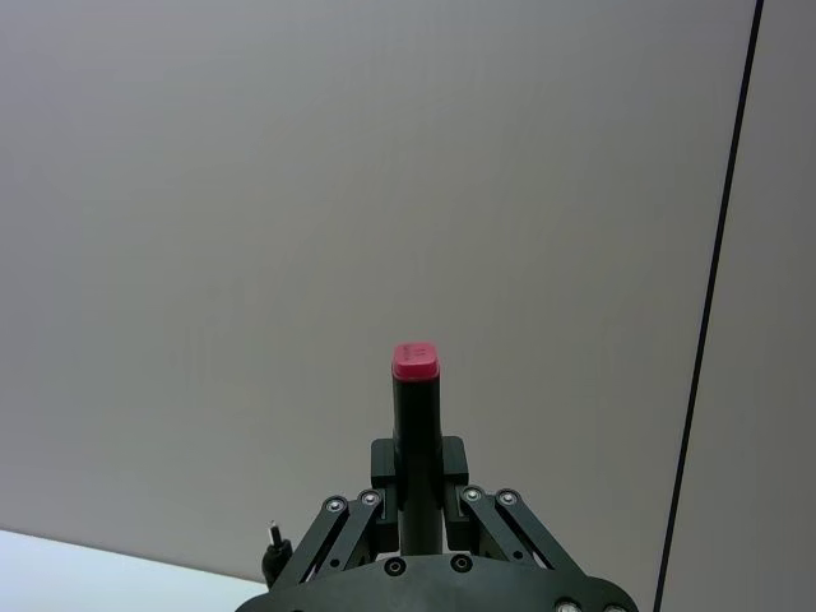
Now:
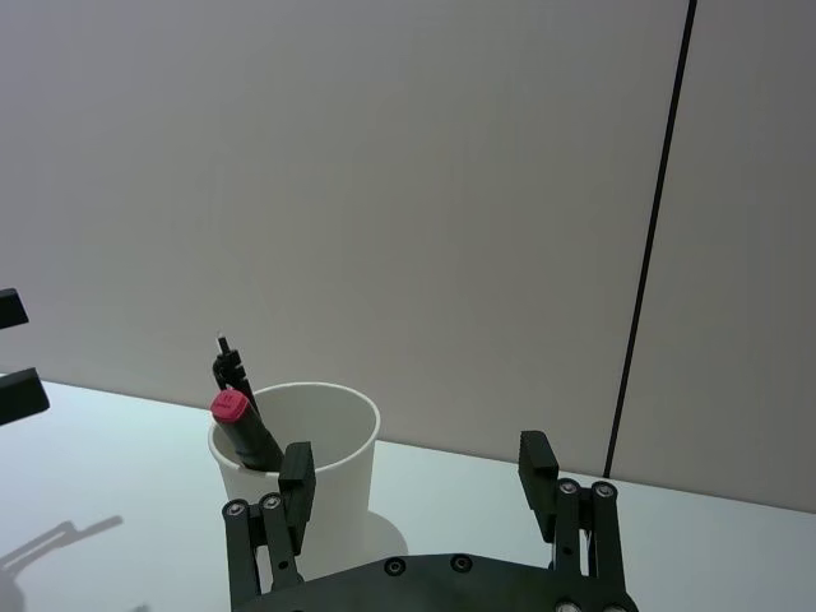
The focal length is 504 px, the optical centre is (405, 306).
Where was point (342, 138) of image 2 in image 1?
[387, 292]
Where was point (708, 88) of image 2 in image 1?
[747, 276]
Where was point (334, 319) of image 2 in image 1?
[359, 473]
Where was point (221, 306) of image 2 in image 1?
[231, 452]
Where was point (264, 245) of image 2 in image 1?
[290, 391]
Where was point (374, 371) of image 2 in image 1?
hidden
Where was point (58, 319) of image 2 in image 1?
[32, 456]
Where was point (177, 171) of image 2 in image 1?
[204, 310]
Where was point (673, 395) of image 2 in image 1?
[722, 571]
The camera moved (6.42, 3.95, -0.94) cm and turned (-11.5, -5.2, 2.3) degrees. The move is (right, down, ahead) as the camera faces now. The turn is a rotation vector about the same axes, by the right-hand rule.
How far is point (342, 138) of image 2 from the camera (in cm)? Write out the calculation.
In image 1: (387, 292)
Lens distortion: small
Corrected for the turn = (387, 292) rotated by (11.5, 5.2, -2.3) degrees = (430, 189)
Disparity in x = 430 - 342 = 88 px
Pixels from centre = 430 - 405 = 25 px
Depth = (focal length * move right - pixels from centre * move ahead) / disparity = (504 * 6.42 - 25 * (-0.94)) / 88 = (3235.68 - (-23.5)) / 88 = 3259.18 / 88 = 37.0 cm
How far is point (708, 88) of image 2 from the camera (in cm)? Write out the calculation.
In image 1: (747, 276)
Lens distortion: small
Corrected for the turn = (747, 276) rotated by (11.5, 5.2, -2.3) degrees = (830, 149)
Disparity in x = 830 - 708 = 122 px
Pixels from centre = 830 - 405 = 425 px
Depth = (focal length * move right - pixels from centre * move ahead) / disparity = (504 * 6.42 - 425 * (-0.94)) / 122 = (3235.68 - (-399.5)) / 122 = 3635.18 / 122 = 29.8 cm
